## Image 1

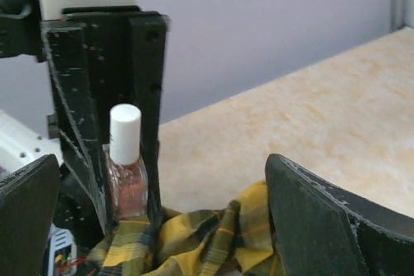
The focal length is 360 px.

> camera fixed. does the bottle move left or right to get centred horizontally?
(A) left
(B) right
(B) right
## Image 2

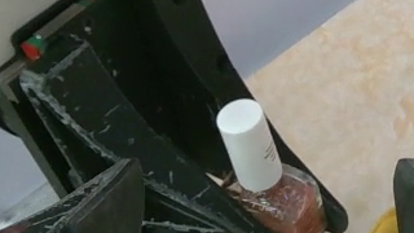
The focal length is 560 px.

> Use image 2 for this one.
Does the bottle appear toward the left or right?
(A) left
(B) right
(B) right
